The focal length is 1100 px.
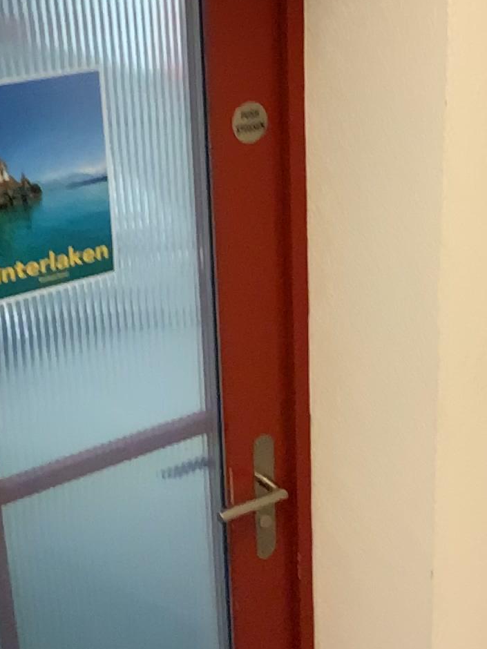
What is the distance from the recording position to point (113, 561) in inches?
68.8

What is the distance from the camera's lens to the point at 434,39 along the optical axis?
131 cm

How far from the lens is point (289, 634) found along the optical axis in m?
1.98

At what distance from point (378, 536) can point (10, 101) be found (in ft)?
2.74

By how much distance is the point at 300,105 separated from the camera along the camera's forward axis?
1597mm

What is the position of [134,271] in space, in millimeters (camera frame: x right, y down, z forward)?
(-179, -86, 1801)

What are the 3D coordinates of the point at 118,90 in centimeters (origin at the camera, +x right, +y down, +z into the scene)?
(-21, -40, 185)

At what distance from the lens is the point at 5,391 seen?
9.27ft

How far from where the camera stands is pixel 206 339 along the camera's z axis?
1.67m

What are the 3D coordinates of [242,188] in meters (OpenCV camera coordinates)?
(0.00, -0.20, 1.59)

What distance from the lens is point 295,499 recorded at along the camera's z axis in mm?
1869

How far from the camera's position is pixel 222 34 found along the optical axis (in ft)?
4.89

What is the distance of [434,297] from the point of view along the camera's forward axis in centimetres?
144
